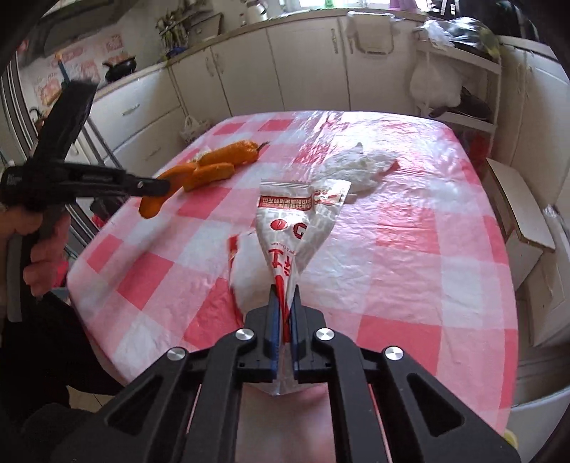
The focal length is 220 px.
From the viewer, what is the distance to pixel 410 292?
0.12 meters

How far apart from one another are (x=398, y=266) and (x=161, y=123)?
1512 millimetres

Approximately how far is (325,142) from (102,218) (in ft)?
2.88

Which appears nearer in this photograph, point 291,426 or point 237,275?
point 291,426

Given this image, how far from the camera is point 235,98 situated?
3.607ft

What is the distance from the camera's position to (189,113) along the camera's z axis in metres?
1.26

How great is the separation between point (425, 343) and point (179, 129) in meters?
1.64

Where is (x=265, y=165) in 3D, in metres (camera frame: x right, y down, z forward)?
(-0.025, -0.094, 0.269)

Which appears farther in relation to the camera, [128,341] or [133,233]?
[133,233]

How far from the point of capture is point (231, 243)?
0.614 ft

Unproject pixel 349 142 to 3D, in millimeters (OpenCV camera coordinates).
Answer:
(90, -134, 275)

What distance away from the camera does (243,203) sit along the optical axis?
0.22 metres

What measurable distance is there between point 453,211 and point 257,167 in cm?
23.1

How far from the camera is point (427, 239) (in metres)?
0.15

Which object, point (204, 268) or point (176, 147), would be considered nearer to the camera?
point (204, 268)

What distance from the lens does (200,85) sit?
1.07 m

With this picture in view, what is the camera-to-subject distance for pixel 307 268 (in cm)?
15.6
